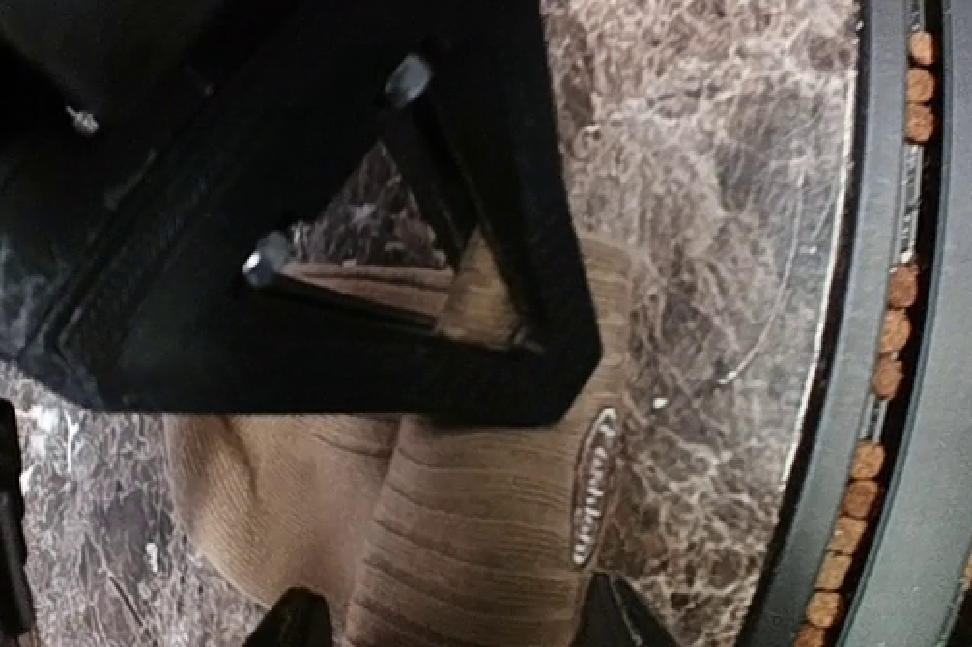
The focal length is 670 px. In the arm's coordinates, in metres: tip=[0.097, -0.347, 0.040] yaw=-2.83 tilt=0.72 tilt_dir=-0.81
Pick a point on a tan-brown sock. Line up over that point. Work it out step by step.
Tan-brown sock: at (486, 520)
Going straight down, the gripper lands at: (458, 606)
Gap right in the picture ≈ 0.004 m
Gap up in the picture ≈ 0.013 m
Picture right, in the arm's axes = (cos(yaw), sin(yaw)) = (cos(-2.83), sin(-2.83)) = (-0.952, -0.307)
Picture up, in the arm's axes = (-sin(yaw), cos(yaw)) = (0.307, -0.952)
Move = gap right × picture right + gap up × picture up = 0.004 × (-0.952, -0.307) + 0.013 × (0.307, -0.952) = (0.000, -0.014) m
New position = tip + move = (0.097, -0.347) + (0.000, -0.014) = (0.097, -0.361) m
Length of the move = √(0.000² + (-0.014)²) = 0.014 m
Lined up already (within 0.02 m)? 0.014 < 0.02, so yes
